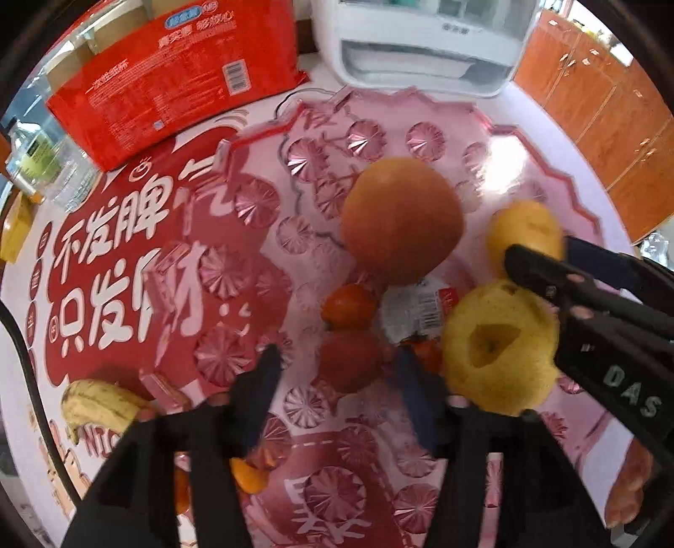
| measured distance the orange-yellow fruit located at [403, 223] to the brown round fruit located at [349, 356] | 3 inches |
